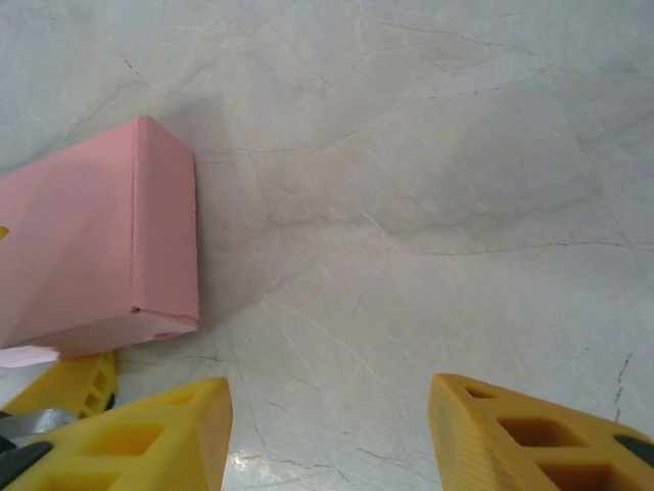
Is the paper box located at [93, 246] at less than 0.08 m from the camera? no
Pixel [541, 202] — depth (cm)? 17.3 cm
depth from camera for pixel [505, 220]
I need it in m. 0.178 m
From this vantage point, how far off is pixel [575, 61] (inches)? 6.8 in
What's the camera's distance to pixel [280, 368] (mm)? 208 mm
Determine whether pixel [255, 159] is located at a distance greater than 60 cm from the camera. no
